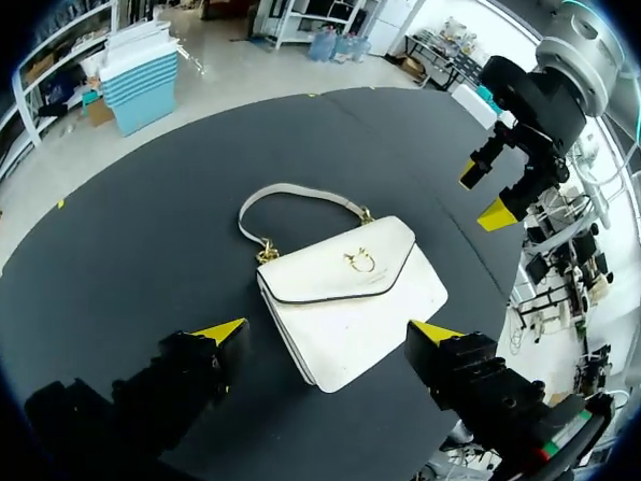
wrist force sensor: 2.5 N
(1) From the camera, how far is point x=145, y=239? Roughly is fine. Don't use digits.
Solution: twenty-three centimetres
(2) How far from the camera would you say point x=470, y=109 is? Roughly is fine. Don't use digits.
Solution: one hundred two centimetres
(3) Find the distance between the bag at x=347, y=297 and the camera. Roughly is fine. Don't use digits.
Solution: twenty-one centimetres
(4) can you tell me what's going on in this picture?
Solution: a white handbag with a short strap lies on a dark round table, with black and yellow robot grippers around it and a cluttered workspace behind.
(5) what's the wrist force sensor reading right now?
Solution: 2.5 N
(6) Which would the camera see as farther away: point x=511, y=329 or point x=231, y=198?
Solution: point x=511, y=329
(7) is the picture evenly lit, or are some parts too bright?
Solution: some parts on the right are blown out
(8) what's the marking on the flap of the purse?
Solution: a gold-coloured emblem
